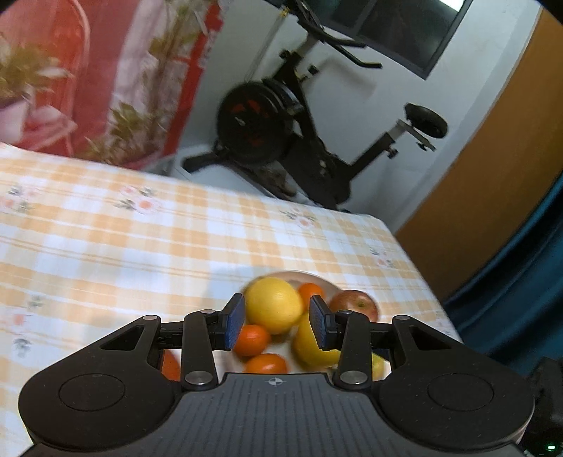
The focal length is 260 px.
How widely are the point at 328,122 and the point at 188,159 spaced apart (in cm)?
78.1

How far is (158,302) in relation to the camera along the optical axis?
24.3 centimetres

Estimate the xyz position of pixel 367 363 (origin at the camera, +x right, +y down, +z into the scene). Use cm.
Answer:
(2.6, 3.6, 6.6)

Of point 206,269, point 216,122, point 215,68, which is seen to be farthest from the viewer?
point 216,122

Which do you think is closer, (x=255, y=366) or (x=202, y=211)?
(x=255, y=366)

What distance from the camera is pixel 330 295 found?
32.4 centimetres

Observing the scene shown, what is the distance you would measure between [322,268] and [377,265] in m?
0.14

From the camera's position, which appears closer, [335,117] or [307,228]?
[307,228]

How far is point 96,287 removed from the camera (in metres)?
0.22

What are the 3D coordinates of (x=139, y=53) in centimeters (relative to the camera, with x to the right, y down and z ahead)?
(-35.3, -47.6, 48.6)

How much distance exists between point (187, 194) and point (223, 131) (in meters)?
1.11

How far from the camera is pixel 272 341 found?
0.26m

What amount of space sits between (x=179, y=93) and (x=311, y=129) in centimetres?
61.6

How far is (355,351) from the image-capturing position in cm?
7.2

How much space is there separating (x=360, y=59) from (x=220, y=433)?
59.16 inches

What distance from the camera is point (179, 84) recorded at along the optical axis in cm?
71.3

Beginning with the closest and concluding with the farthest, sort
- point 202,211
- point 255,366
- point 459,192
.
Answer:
point 255,366, point 202,211, point 459,192

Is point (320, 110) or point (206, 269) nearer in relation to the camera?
point (206, 269)

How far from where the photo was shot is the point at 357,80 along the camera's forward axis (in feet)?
3.78

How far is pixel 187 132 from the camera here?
1.36m

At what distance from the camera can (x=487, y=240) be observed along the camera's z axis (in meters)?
0.65

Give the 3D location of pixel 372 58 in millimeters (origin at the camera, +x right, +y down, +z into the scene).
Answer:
(500, -928, 1061)

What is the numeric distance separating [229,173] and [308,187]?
46.1 centimetres
